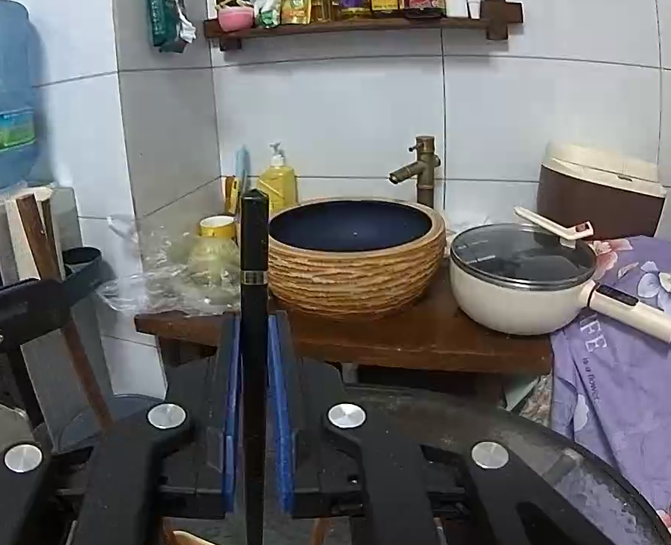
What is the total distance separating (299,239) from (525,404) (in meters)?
0.584

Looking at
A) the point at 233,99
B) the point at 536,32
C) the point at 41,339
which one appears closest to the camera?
the point at 41,339

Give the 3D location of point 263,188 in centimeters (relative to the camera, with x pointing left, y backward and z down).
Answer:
(17.6, -112.8, -20.7)

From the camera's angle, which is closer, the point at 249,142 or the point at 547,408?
the point at 547,408

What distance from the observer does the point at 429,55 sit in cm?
100.0

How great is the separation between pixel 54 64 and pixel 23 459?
975 millimetres

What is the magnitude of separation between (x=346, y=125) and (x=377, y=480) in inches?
43.52

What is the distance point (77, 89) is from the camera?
771 millimetres

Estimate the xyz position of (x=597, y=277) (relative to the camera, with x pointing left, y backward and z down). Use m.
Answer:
(-0.470, -0.742, 0.025)

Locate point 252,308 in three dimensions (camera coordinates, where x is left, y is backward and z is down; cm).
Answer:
(2.1, -11.9, 0.9)

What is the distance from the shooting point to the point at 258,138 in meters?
1.161

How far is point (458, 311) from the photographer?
0.879 metres

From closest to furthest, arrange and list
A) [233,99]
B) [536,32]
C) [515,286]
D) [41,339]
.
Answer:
1. [515,286]
2. [41,339]
3. [536,32]
4. [233,99]

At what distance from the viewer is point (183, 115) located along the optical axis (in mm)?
997

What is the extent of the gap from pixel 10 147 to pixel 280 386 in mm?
884

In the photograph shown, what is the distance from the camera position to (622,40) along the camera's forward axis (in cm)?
88.2

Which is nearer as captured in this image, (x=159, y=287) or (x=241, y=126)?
(x=159, y=287)

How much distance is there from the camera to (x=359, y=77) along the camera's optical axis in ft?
3.458

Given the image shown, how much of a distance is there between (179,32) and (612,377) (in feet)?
3.434

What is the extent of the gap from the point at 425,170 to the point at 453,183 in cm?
12.5

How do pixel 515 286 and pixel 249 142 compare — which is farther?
pixel 249 142

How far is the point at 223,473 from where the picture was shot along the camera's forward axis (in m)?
0.074

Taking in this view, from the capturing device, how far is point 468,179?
43.35 inches
